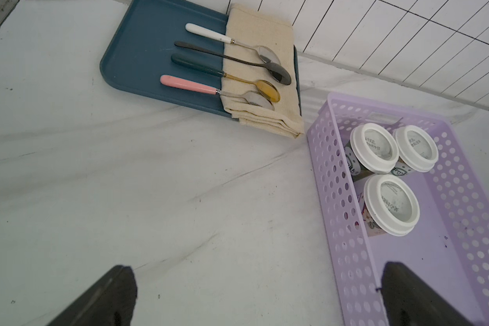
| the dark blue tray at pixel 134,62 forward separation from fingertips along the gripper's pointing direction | 32.8 centimetres |
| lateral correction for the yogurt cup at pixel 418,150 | right |
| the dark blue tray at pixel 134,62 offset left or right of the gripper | 17.1 centimetres left |
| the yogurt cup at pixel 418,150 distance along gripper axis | 28.3 centimetres |
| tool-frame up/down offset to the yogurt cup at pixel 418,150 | 12.8 centimetres down |
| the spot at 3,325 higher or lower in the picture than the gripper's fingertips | lower |
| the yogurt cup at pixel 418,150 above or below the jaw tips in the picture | above |
